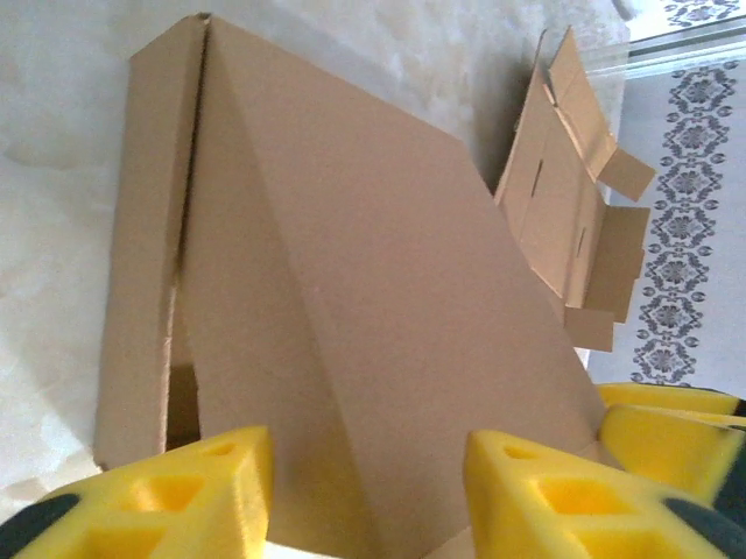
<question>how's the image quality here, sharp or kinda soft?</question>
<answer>a bit soft and grainy</answer>
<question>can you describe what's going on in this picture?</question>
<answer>a brown cardboard box with its lid partly closed sits on a pale, marbled surface, with another open piece of folded cardboard behind it. yellow gripper fingers with dark parts reach in from the bottom edge. on the right there's a light surface with a dark ornate pattern running along it.</answer>
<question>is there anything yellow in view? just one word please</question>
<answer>yes</answer>
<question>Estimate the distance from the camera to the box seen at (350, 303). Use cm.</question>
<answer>~11.3 centimetres</answer>
